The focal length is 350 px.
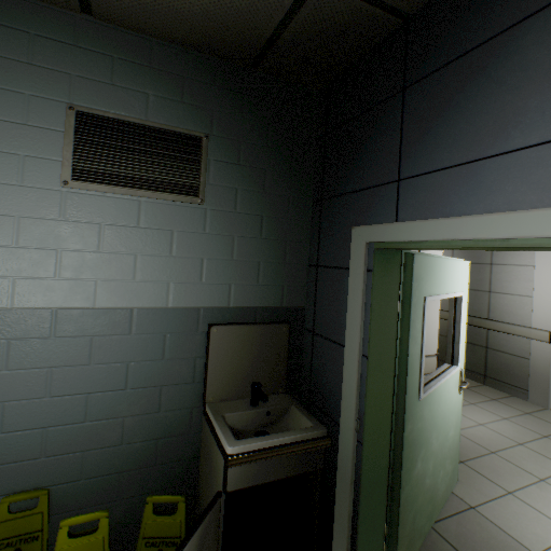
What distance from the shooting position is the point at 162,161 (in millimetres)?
2194

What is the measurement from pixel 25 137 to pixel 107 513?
6.65 ft

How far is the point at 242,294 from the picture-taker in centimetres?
247

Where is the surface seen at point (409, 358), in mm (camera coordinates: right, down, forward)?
(818, 500, 2077)

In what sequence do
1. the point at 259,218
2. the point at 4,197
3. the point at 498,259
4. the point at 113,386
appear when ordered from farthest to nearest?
the point at 498,259 > the point at 259,218 > the point at 113,386 > the point at 4,197

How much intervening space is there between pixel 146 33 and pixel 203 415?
2.45 metres

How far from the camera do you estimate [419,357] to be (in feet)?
7.28

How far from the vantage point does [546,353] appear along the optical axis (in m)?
4.94

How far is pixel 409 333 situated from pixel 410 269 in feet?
1.28

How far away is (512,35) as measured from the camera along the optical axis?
3.90 feet

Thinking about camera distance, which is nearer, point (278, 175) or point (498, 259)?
point (278, 175)

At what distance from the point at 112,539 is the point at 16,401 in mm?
1031

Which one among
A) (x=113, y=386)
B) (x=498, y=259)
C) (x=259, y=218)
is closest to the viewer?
(x=113, y=386)

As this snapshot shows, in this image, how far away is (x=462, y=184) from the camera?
4.56 ft

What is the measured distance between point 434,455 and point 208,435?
5.46 ft

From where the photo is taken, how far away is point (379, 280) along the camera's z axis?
6.39 ft

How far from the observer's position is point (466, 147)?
4.50ft

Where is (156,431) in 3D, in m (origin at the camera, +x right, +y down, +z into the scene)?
(-0.74, 0.98, 2.33)

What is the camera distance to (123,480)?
7.47ft

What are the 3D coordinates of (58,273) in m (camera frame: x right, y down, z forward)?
(-1.21, -0.02, 2.06)

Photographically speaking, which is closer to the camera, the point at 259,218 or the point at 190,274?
the point at 190,274

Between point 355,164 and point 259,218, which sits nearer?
point 355,164

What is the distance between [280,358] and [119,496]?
1266 millimetres
